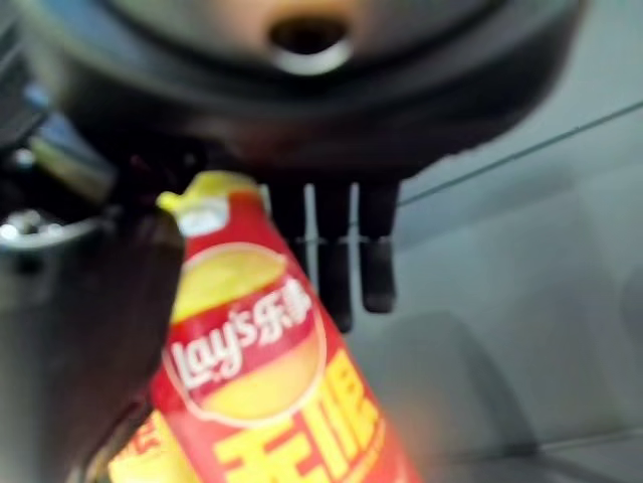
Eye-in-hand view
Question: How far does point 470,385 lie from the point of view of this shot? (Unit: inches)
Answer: Around 10.0 inches

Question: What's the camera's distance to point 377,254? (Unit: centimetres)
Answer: Around 13.0 centimetres

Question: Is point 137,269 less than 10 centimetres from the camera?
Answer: Yes

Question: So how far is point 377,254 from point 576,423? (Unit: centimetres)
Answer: Around 23.4 centimetres

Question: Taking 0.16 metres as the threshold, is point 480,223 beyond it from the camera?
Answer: Yes

